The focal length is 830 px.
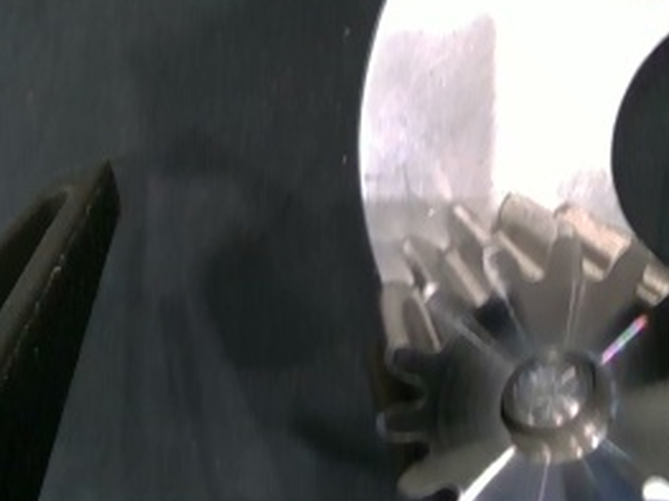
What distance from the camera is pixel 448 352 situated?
11.4 centimetres

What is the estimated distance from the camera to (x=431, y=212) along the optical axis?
146mm

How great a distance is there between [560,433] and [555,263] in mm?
24

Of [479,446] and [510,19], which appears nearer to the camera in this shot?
[479,446]

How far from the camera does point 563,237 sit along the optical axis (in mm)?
113

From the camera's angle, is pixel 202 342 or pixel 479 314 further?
pixel 202 342

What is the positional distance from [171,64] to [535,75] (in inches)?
2.50

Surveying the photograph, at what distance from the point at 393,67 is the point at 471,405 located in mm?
60

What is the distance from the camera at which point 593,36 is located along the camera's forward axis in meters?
0.141

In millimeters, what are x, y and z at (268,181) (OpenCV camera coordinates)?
(-12, -12, 149)

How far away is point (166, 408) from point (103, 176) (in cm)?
5.7

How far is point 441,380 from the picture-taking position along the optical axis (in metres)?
0.115

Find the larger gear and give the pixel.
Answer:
(545, 403)

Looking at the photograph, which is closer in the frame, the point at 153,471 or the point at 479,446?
the point at 479,446

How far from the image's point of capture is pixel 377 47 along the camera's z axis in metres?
0.140

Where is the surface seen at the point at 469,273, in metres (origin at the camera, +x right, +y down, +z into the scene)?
(0.019, 0.003, 0.116)

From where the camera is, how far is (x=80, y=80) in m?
0.143

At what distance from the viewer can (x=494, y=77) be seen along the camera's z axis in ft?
0.465
